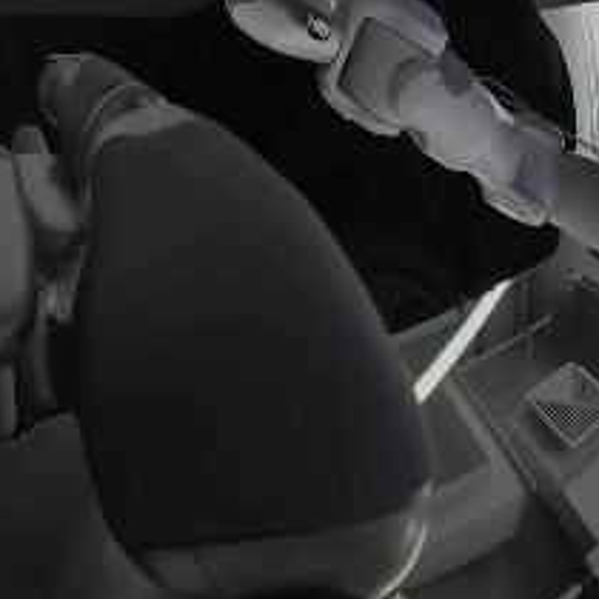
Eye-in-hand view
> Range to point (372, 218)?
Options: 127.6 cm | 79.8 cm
127.6 cm
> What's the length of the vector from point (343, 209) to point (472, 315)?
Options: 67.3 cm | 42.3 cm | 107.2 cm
107.2 cm
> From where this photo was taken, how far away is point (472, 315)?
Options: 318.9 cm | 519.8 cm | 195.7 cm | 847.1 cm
195.7 cm
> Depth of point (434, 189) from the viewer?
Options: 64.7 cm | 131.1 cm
131.1 cm
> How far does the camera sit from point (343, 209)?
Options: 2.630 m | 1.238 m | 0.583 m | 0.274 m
1.238 m
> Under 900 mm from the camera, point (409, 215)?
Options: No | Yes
No
